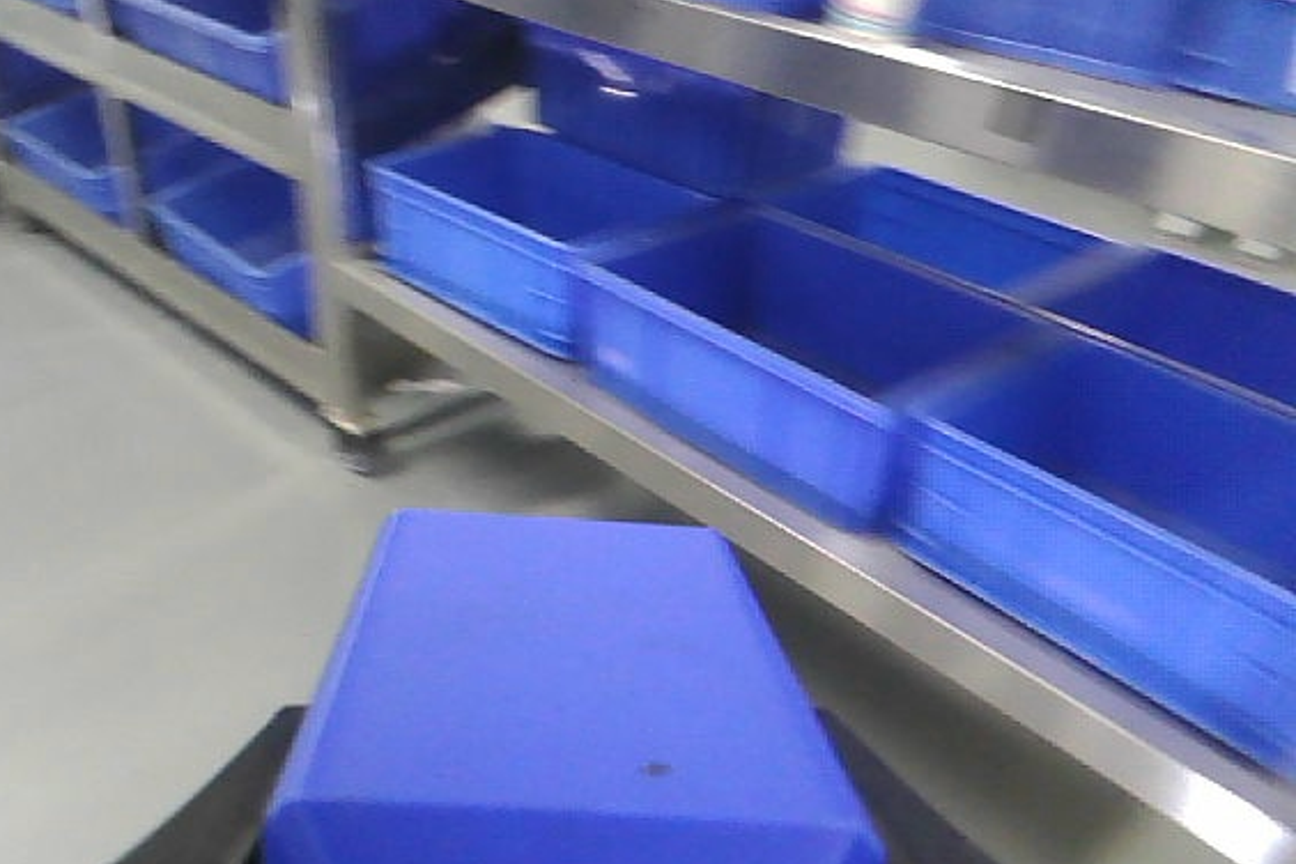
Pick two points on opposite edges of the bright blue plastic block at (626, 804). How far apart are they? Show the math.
Physical size ≈ 4.7 cm
Edge pixels: (274, 804), (858, 804)
Size in the image = 858 − 274 = 584 px
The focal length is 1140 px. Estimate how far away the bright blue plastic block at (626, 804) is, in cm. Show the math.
Depth = focal length × physical size / size in the image = 1140 × 4.7 / 584 = 9.2 cm
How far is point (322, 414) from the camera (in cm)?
212.0
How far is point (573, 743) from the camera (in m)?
0.100
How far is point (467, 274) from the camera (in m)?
1.574
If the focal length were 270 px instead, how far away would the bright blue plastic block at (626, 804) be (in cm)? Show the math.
Depth = focal length × physical size / size in the image = 270 × 4.7 / 584 = 2.2 cm
